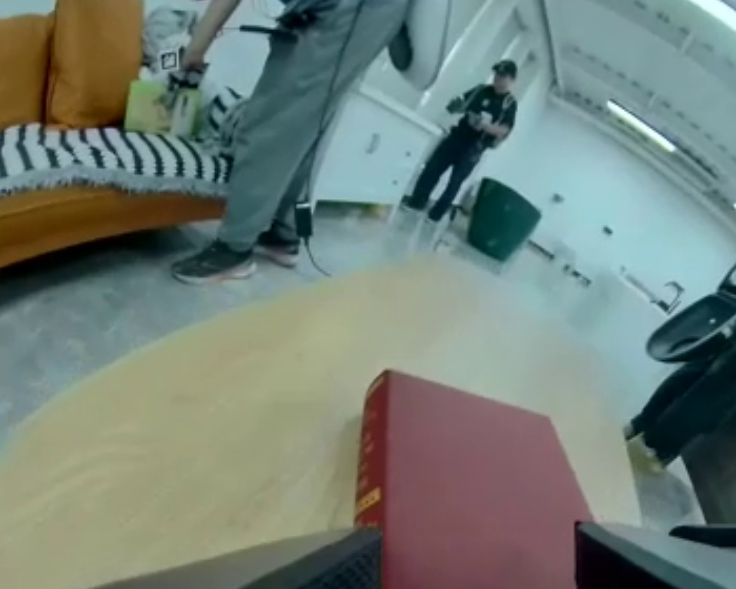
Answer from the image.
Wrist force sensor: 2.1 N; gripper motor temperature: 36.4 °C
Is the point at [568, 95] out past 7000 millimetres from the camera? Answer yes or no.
No.
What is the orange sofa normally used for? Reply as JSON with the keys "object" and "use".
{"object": "orange sofa", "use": "sitting or lounging on"}
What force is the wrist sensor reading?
The wrist force sensor reads 2.1 N.
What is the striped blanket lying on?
The orange sofa
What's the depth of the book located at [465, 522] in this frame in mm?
133
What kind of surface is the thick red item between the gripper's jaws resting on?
It is resting on a light, wood-coloured tabletop.
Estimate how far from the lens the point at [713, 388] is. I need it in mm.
757
